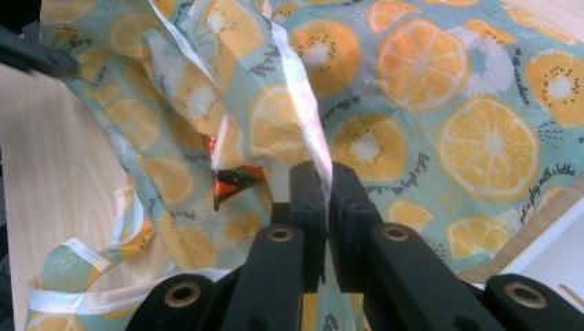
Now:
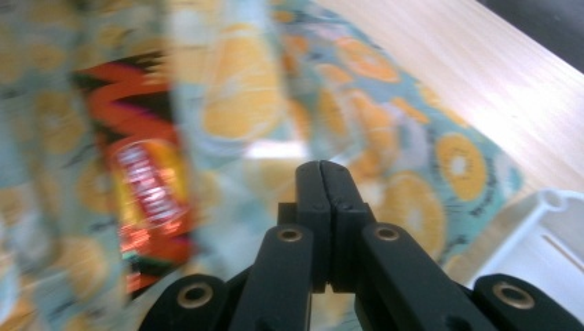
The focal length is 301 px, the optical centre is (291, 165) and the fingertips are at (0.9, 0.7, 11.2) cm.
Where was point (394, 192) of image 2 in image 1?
[468, 118]
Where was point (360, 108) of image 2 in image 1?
[425, 36]
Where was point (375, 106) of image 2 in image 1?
[443, 32]
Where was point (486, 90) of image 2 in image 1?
out of view
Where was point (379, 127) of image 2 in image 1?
[448, 53]
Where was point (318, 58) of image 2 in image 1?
out of view
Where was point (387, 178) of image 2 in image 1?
[458, 104]
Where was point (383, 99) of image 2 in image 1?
[454, 24]
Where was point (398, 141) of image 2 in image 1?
[473, 65]
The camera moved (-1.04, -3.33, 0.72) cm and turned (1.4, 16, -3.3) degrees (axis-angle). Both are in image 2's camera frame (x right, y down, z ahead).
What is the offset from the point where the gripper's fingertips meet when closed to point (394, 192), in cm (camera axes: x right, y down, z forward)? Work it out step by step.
Same point in image 1: (468, 118)
Lens distortion: small
Corrected for the turn = (468, 118) rotated by (-1.4, -16, 3.3) degrees = (370, 137)
Disparity in y = 137 - 192 = -55 px
Pixels from centre = 137 - 165 = -28 px
Depth = (focal length × move down - pixels from centre × move ahead) / disparity = (301 × (-3.33) - (-28) × 0.72) / (-55) = (-1002.33 - (-20.16)) / (-55) = -982.17 / (-55) = 17.9 cm
Right of the camera = (x - centre x) × depth / focal length = (394 - 291) × 17.9 / 301 = 6.1 cm
Down from the camera = (y - centre y) × depth / focal length = (192 - 165) × 17.9 / 301 = 1.6 cm
Offset = (right, down, depth) - fingertips = (6.1, 1.6, 17.9) - (0.9, 0.7, 11.2) = (5.2, 0.9, 6.7) cm
Between the fingers? no
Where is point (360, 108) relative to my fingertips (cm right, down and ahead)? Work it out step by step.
Same point in image 1: (425, 36)
Lens distortion: small
Corrected for the turn = (425, 36) rotated by (-1.4, -16, 3.3) degrees = (339, 59)
Disparity in y = 59 - 108 = -49 px
Pixels from centre = 59 - 165 = -106 px
Depth = (focal length × move down - pixels from centre × move ahead) / disparity = (301 × (-3.33) - (-106) × 0.72) / (-49) = (-1002.33 - (-76.32)) / (-49) = -926.01 / (-49) = 18.9 cm
Right of the camera = (x - centre x) × depth / focal length = (360 - 291) × 18.9 / 301 = 4.3 cm
Down from the camera = (y - centre y) × depth / focal length = (108 - 165) × 18.9 / 301 = -3.6 cm
Offset = (right, down, depth) - fingertips = (4.3, -3.6, 18.9) - (0.9, 0.7, 11.2) = (3.4, -4.3, 7.7) cm
Between the fingers? no
